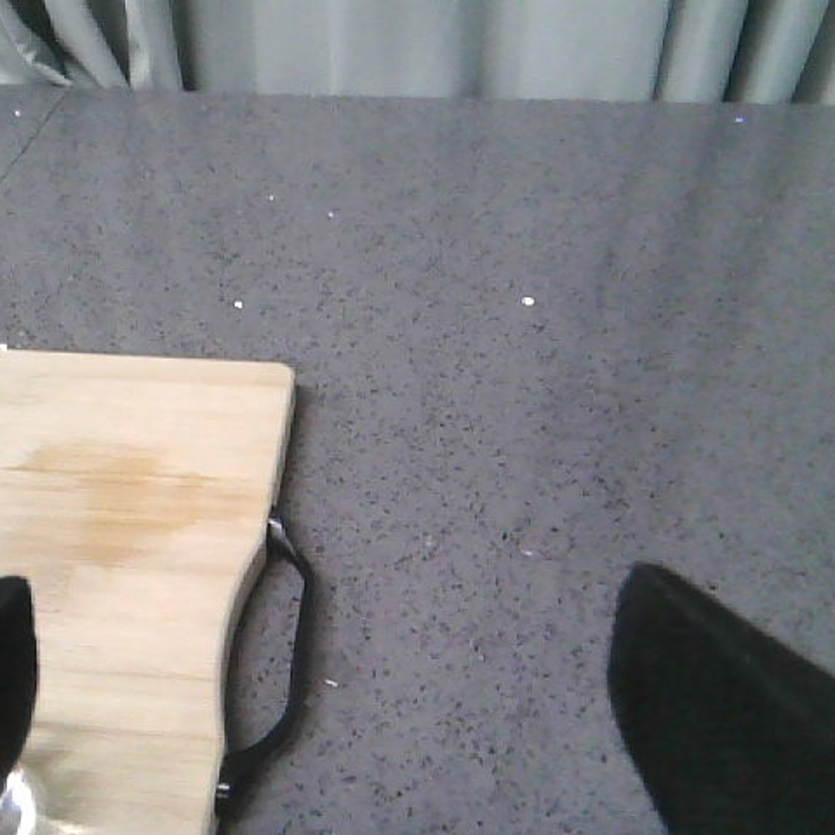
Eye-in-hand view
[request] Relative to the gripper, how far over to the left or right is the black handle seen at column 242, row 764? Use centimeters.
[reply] 2.8cm to the left
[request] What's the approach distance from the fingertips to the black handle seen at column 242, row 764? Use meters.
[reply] 0.110m
